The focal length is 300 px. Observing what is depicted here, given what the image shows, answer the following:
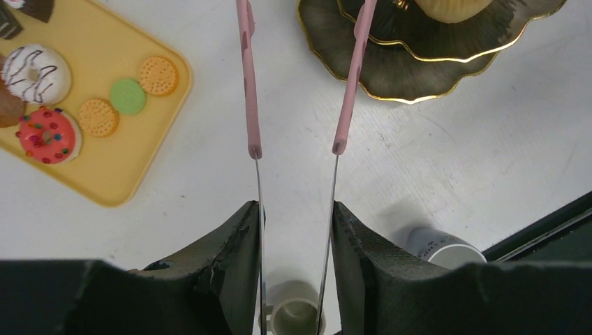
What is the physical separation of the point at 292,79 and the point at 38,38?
0.319 metres

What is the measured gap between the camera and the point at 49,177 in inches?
15.59

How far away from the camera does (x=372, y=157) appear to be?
0.387 m

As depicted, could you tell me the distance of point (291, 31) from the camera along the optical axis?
36.8 cm

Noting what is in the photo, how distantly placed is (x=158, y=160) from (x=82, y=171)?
0.103 meters

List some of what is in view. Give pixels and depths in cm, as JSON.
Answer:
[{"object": "dark gold-rimmed stand", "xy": [391, 76], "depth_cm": 34.1}, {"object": "yellow tray", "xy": [119, 182], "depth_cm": 39.2}]

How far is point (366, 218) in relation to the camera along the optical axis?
1.304 feet

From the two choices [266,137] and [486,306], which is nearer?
[486,306]

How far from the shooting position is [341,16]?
0.338m

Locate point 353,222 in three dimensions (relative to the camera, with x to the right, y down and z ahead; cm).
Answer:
(1.9, 1.9, 11.0)

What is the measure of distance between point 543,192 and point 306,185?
0.309 metres

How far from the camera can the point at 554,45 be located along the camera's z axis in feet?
1.198

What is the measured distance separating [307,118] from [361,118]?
6.8 centimetres

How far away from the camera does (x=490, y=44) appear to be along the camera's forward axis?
0.240 meters

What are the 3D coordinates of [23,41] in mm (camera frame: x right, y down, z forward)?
(-344, -161, 373)

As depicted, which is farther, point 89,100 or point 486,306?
point 89,100

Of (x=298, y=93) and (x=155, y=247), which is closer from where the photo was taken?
(x=298, y=93)

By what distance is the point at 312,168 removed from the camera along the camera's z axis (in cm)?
39.0
